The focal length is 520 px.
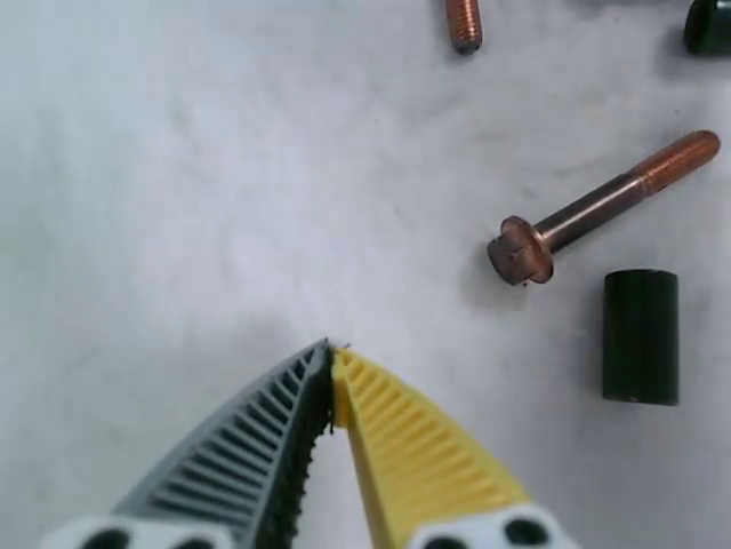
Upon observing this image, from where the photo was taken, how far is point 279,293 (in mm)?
146

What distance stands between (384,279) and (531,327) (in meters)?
0.042

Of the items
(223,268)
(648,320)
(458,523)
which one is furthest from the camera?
(223,268)

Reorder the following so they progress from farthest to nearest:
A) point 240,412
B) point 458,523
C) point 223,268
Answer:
1. point 223,268
2. point 240,412
3. point 458,523

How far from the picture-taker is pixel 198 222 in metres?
0.150

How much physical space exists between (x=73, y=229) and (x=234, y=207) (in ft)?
0.155

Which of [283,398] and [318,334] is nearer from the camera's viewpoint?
[283,398]

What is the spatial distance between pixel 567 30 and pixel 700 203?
6.4cm

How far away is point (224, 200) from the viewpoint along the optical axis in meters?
0.151

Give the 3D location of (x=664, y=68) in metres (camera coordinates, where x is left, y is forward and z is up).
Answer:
(-0.091, 0.153, 0.059)

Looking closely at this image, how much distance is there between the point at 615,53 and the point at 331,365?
0.408 ft

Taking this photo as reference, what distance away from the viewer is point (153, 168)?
15.4 centimetres

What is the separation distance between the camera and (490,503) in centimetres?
8.2

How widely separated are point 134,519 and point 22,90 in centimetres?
14.2

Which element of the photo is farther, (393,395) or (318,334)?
(318,334)

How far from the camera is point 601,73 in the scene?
15.4 cm

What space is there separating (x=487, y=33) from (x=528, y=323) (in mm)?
88

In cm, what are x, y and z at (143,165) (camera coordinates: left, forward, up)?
(6.3, 15.4, 3.1)

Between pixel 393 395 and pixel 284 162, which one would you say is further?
pixel 284 162

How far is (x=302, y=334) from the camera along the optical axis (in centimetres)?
14.4

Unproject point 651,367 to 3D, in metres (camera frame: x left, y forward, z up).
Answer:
(-0.071, 0.125, -0.024)

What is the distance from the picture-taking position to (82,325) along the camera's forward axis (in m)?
0.147

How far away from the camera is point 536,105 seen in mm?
153
